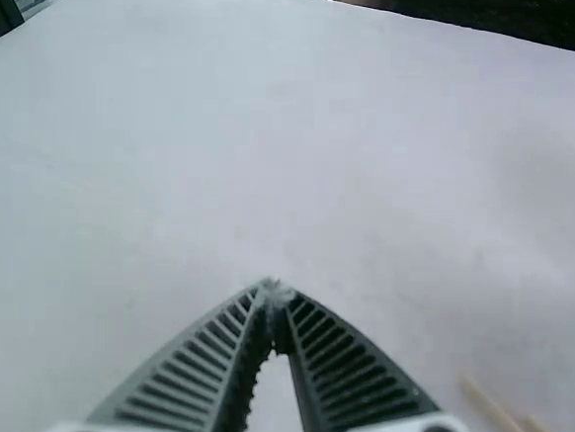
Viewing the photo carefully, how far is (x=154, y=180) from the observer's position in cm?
27.3

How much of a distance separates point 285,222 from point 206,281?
0.177ft

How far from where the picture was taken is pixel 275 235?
24.9cm

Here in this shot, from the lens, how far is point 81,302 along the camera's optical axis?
227 millimetres

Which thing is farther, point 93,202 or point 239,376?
point 93,202

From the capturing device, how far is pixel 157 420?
86 mm

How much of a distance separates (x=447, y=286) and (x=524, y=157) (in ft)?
0.361

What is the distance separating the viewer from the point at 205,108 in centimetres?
31.1

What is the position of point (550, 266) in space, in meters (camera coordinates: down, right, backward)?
(0.026, 0.138, -0.236)

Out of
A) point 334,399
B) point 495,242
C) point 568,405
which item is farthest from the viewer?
point 495,242

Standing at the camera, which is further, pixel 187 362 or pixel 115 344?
pixel 115 344

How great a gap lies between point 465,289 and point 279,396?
0.351ft

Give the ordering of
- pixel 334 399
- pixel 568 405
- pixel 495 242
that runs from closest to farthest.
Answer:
pixel 334 399 → pixel 568 405 → pixel 495 242

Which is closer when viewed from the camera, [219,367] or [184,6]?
[219,367]

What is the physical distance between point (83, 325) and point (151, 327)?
3.3 cm

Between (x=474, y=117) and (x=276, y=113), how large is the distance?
0.135 m

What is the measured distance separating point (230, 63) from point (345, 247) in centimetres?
18.1

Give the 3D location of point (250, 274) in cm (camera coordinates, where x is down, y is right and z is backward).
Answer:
(3.0, -1.9, -23.5)

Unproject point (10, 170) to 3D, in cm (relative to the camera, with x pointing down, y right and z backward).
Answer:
(-2.8, -17.1, -27.8)

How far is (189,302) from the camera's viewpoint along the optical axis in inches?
8.90

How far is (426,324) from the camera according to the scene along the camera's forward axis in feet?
0.717

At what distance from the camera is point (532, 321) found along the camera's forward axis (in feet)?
0.718

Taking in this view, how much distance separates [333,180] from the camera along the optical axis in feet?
0.890
